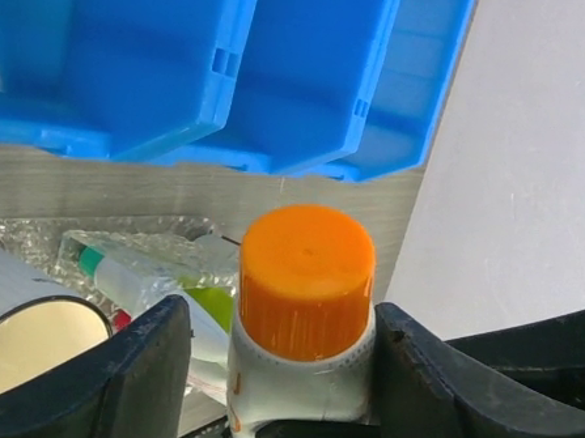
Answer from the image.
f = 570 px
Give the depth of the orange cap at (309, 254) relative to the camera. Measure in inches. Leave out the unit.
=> 4.3
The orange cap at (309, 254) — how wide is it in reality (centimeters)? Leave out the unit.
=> 2.5
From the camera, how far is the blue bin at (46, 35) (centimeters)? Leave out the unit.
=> 31.3
